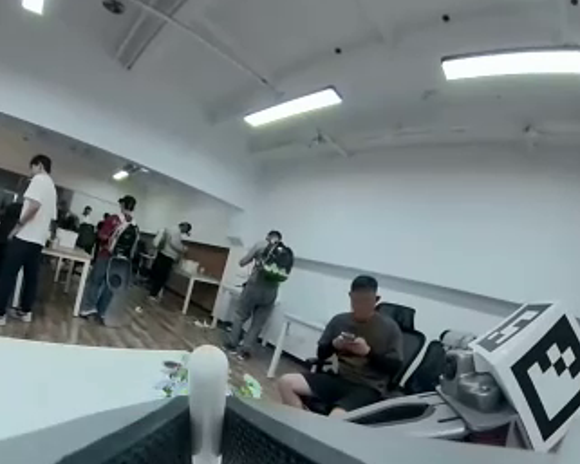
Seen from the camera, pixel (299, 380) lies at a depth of 160 centimeters.
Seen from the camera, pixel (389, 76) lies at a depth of 285 centimeters.
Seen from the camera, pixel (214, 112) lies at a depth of 420 centimeters.
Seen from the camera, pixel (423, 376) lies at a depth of 240 centimeters.
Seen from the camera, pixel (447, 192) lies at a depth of 315 centimeters.
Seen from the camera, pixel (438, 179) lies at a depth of 325 centimeters.
